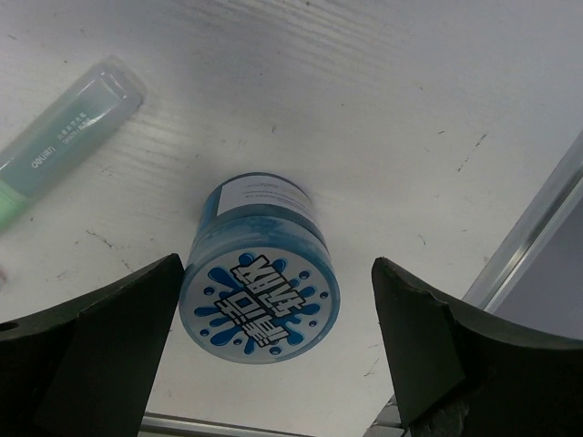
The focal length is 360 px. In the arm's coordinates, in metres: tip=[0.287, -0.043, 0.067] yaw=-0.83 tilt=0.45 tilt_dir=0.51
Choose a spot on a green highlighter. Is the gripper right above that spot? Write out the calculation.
Green highlighter: pixel (104, 97)
Going straight down, the gripper lands at: (276, 263)
Gap right in the picture ≈ -0.071 m
Gap up in the picture ≈ 0.062 m
Picture right, in the arm's axes = (cos(yaw), sin(yaw)) = (cos(-0.83), sin(-0.83)) = (0.675, -0.738)
Picture up, in the arm's axes = (-sin(yaw), cos(yaw)) = (0.738, 0.675)
Move = gap right * picture right + gap up * picture up = -0.071 * (0.675, -0.738) + 0.062 * (0.738, 0.675) = (-0.002, 0.094) m
Goal = tip + move = (0.287, -0.043) + (-0.002, 0.094) = (0.285, 0.051) m
Distance to move = sqrt((-0.002)^2 + 0.094^2) = 0.094 m
Lined up (within 0.02 m)? 0.094 >= 0.02, so no
